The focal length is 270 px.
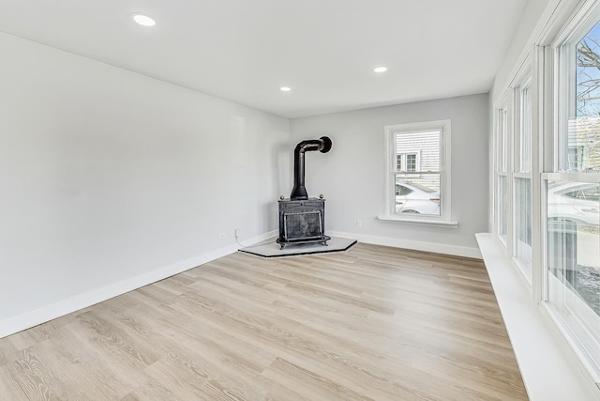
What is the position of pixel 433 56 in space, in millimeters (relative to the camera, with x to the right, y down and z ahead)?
(1339, -1438, 2693)

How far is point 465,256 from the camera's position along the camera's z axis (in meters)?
4.14

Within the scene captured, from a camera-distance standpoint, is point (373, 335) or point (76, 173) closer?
point (373, 335)

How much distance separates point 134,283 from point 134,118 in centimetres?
189

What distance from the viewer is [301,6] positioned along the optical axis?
6.10 feet

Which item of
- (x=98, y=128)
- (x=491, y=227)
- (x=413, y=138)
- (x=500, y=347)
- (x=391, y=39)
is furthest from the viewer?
(x=413, y=138)

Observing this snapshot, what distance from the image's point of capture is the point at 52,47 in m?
2.46

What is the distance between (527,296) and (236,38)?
2.87 meters

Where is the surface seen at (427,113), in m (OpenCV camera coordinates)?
(2.07, -1.41, 4.34)

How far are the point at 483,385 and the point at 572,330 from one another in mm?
723

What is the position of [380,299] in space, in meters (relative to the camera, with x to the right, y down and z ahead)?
(0.83, 1.02, 2.78)

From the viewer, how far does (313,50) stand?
254cm

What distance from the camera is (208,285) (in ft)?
10.4

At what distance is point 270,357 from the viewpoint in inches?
75.0

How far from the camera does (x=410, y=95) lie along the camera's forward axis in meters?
4.00

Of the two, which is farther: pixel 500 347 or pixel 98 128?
pixel 98 128

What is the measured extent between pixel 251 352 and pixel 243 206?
9.79 feet

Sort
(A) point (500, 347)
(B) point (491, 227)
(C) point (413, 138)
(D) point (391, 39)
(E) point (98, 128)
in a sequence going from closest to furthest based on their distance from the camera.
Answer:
(A) point (500, 347) < (D) point (391, 39) < (E) point (98, 128) < (B) point (491, 227) < (C) point (413, 138)

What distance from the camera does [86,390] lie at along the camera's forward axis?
5.38ft

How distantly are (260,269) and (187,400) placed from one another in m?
2.15

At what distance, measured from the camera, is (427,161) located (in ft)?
14.6

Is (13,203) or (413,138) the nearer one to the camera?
(13,203)

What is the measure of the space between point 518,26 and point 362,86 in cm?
175
